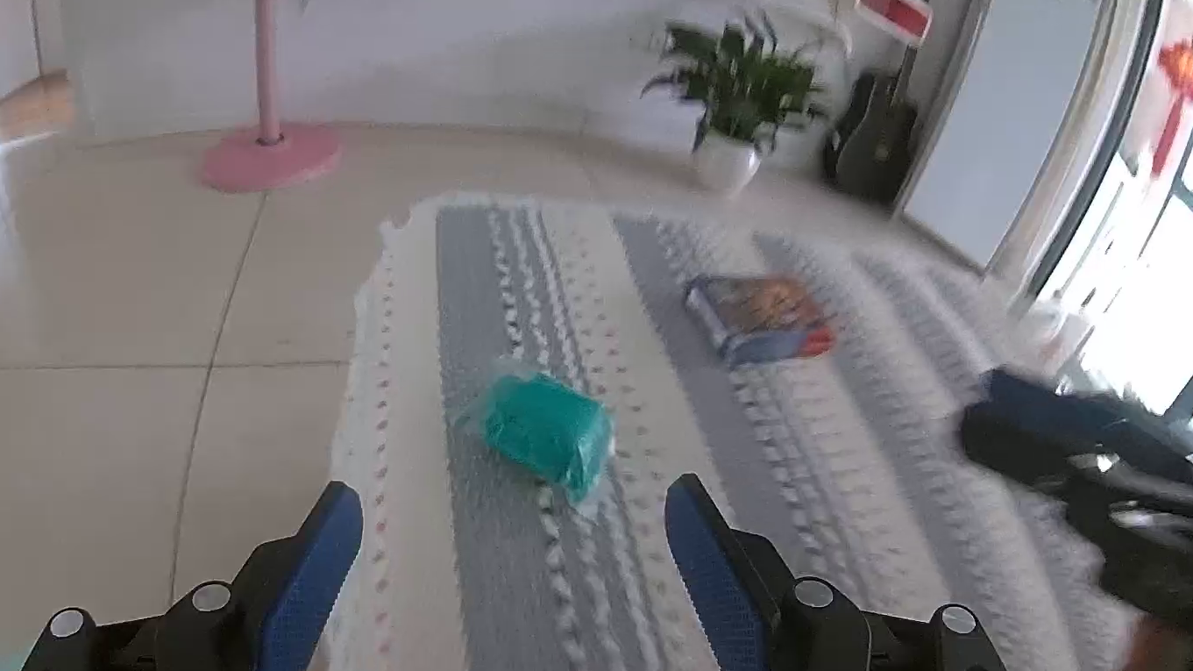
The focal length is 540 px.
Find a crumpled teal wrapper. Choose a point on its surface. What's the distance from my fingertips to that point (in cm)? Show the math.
Where the fingertips would meet: pixel (515, 492), depth ≈ 13.1 cm
Crumpled teal wrapper: pixel (547, 430), depth ≈ 20.9 cm
Ahead = object depth - fingertip depth = 20.9 - 13.1 = 7.8 cm
Right of the fingertips ≈ 1.2 cm
Down from the fingertips ≈ -0.4 cm
Total distance = √(ahead² + right² + down²) = √(7.8² + 1.2² + (-0.4)²) = 7.9 cm
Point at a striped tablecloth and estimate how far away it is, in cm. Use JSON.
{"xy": [604, 649], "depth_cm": 16.9}
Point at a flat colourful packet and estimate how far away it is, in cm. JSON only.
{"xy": [762, 316], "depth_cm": 29.9}
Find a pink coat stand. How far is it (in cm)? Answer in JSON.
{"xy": [268, 158], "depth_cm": 112.2}
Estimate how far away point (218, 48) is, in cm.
112.1
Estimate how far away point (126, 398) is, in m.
0.643
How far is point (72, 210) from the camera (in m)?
0.949
